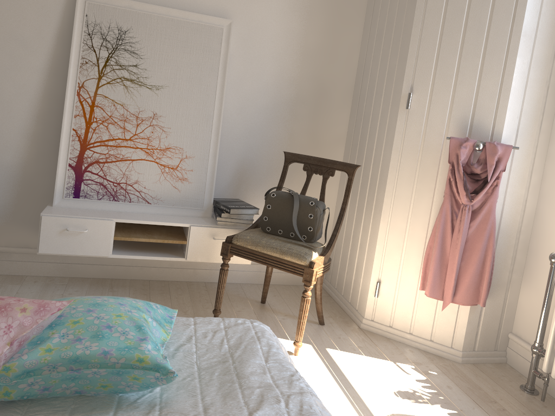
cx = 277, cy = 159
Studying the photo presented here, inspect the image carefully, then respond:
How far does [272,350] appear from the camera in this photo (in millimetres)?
1216

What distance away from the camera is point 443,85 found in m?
2.42

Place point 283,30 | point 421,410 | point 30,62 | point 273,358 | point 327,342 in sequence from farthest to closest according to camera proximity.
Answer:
1. point 283,30
2. point 30,62
3. point 327,342
4. point 421,410
5. point 273,358

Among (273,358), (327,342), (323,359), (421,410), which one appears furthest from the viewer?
(327,342)

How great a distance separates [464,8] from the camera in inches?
93.3

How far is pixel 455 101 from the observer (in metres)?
2.40

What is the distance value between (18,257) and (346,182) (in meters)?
1.98

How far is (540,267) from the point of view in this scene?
2346 millimetres

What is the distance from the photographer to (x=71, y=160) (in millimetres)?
2582

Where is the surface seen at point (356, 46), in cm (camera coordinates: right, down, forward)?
(51, -73, 307)

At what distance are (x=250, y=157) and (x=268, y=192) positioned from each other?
1.67 ft

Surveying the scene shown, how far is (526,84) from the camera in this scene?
7.54 feet

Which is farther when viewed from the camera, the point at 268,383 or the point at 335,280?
the point at 335,280

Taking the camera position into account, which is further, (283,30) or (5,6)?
(283,30)

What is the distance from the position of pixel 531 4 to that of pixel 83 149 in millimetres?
2372

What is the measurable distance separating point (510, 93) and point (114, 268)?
2.35 meters

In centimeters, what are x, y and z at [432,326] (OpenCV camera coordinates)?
(80, 86, 247)

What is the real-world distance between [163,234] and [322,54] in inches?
57.5

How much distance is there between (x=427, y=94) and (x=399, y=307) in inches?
44.8

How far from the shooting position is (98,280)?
9.13 feet

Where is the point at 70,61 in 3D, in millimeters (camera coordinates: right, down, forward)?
(-1107, -527, 2561)

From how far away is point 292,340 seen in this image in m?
2.38

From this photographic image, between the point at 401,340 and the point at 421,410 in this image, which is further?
the point at 401,340
